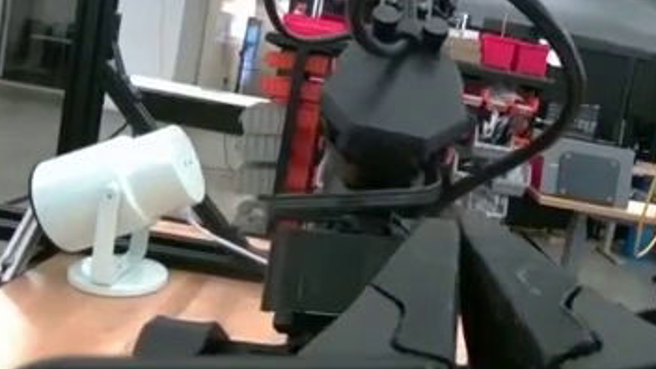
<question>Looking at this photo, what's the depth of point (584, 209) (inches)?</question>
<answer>~84.4in.</answer>
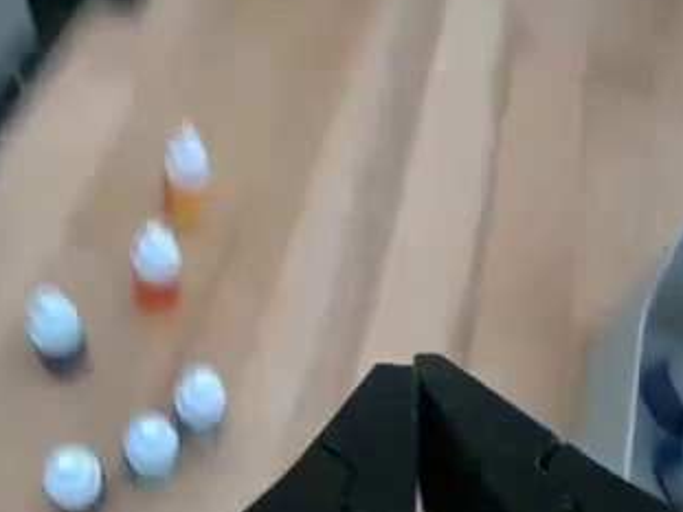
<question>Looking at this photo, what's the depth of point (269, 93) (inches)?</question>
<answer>~14.6in.</answer>
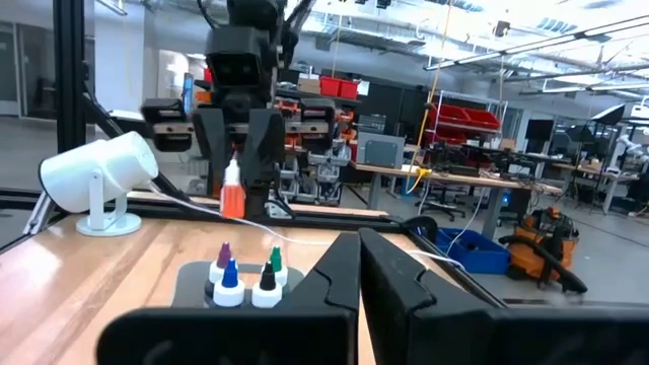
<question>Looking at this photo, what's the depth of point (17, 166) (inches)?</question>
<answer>~114.0in.</answer>
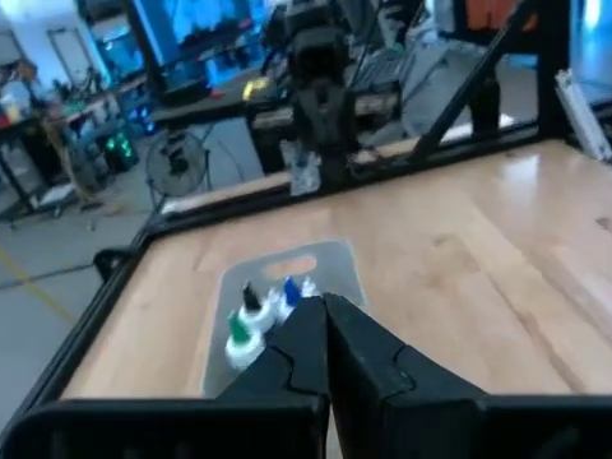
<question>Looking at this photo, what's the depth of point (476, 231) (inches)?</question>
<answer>~21.3in.</answer>
